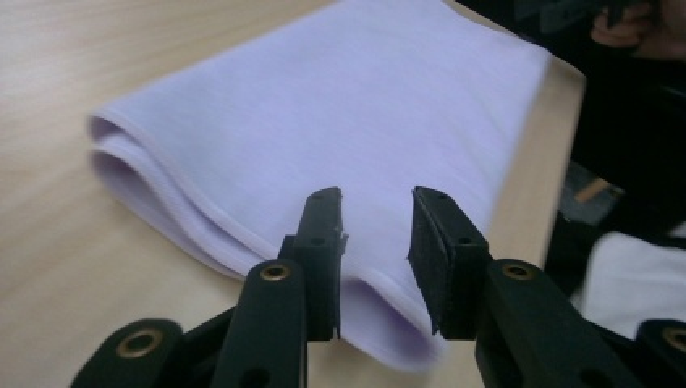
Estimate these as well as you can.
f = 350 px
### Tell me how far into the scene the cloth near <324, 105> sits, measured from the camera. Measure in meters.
0.245 m.

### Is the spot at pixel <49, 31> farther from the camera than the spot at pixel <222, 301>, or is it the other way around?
The spot at pixel <49, 31>.

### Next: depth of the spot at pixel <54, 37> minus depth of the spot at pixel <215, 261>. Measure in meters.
0.065 m.

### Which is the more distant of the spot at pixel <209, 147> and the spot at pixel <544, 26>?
The spot at pixel <544, 26>.

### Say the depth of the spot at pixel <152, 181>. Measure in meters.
0.160 m.

